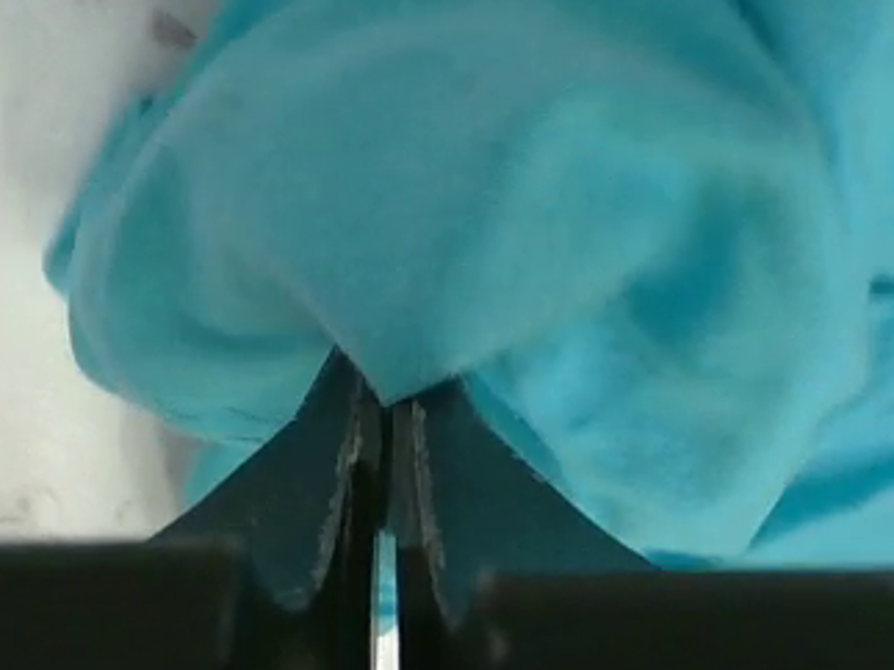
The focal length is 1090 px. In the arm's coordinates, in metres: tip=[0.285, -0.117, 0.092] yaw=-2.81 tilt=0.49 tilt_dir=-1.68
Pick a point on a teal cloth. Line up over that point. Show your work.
Teal cloth: at (817, 200)
Where the gripper would land: (305, 147)
Offset right in the picture ~ 0.068 m
Offset up in the picture ~ 0.013 m (as if seen from straight overhead; perspective puts the point's pixel below the landing spot)
Picture right, in the arm's axes = (cos(yaw), sin(yaw)) = (cos(-2.81), sin(-2.81)) = (-0.946, -0.326)
Picture up, in the arm's axes = (-sin(yaw), cos(yaw)) = (0.326, -0.946)
Move = offset right * picture right + offset up * picture up = 0.068 * (-0.946, -0.326) + 0.013 * (0.326, -0.946) = (-0.060, -0.034) m
New position = tip + move = (0.285, -0.117) + (-0.060, -0.034) = (0.225, -0.151) m
Distance to move = sqrt((-0.060)**2 + (-0.034)**2) = 0.069 m
Lined up already (within 0.02 m)? 0.069 >= 0.02, so no
